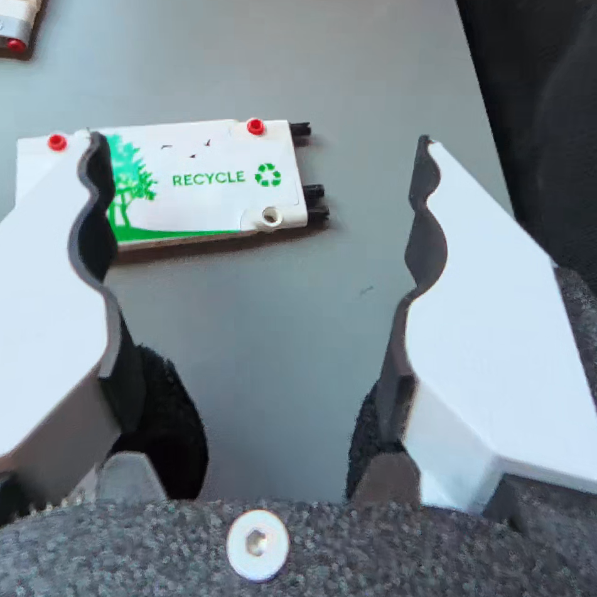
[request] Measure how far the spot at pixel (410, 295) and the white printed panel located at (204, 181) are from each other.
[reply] Roughly 0.094 m.
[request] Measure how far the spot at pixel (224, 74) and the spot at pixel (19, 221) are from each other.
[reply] Roughly 0.107 m.
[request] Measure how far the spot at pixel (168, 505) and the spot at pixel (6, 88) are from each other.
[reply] Roughly 0.160 m.
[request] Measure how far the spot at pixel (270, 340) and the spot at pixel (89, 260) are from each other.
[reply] Roughly 0.076 m.
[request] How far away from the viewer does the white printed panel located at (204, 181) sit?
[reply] Roughly 0.160 m.
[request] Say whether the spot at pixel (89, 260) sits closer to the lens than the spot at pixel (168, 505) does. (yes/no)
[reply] No.
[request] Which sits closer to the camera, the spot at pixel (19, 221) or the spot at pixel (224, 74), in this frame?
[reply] The spot at pixel (19, 221).
